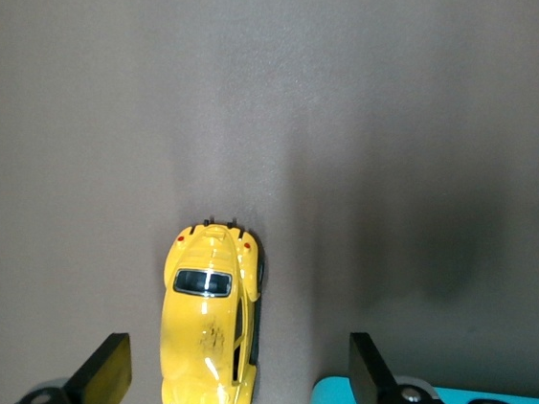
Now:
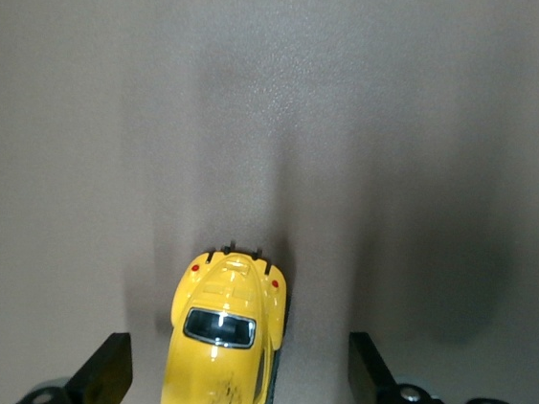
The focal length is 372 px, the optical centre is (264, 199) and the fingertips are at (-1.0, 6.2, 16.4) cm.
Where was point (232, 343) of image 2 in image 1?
[212, 293]
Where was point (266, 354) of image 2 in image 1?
[243, 303]
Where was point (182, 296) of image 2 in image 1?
[171, 261]
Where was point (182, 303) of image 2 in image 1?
[172, 266]
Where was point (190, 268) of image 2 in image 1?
[176, 239]
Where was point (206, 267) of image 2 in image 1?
[190, 237]
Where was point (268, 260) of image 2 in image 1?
[241, 228]
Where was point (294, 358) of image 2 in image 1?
[273, 309]
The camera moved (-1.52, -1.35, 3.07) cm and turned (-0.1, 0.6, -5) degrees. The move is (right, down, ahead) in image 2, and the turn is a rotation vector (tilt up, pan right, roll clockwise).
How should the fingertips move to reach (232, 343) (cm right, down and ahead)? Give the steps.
In image 1: (212, 293)
Lens distortion: small
Corrected for the turn = (212, 293) rotated by (0.1, -0.6, 5) degrees = (200, 287)
Shift in y = 287 - 343 = -56 px
Pixels from centre = 287 - 199 = 88 px
Depth = (focal length * move down - pixels from centre * move ahead) / shift = (372 * (-1.35) - 88 * 3.07) / (-56) = (-502.2 - 270.16) / (-56) = -772.36 / (-56) = 13.8 cm
Right of the camera = (x - centre x) * depth / focal length = (232 - 264) * 13.8 / 372 = -1.2 cm
Down from the camera = (y - centre y) * depth / focal length = (343 - 199) * 13.8 / 372 = 5.3 cm
Offset = (right, down, depth) - fingertips = (-1.2, 5.3, 13.8) - (-1.0, 6.2, 16.4) = (-0.2, -0.9, -2.6) cm
Is that point where the fingertips would close? maybe
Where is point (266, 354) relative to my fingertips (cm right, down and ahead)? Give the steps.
In image 1: (243, 303)
Lens distortion: small
Corrected for the turn = (243, 303) rotated by (0.1, -0.6, 5) degrees = (230, 300)
Shift in y = 300 - 354 = -54 px
Pixels from centre = 300 - 199 = 101 px
Depth = (focal length * move down - pixels from centre * move ahead) / shift = (372 * (-1.35) - 101 * 3.07) / (-54) = (-502.2 - 310.07) / (-54) = -812.27 / (-54) = 15.0 cm
Right of the camera = (x - centre x) * depth / focal length = (266 - 264) * 15.0 / 372 = 0.1 cm
Down from the camera = (y - centre y) * depth / focal length = (354 - 199) * 15.0 / 372 = 6.2 cm
Offset = (right, down, depth) - fingertips = (0.1, 6.2, 15.0) - (-1.0, 6.2, 16.4) = (1.1, 0.0, -1.4) cm
Is that point where the fingertips would close? yes
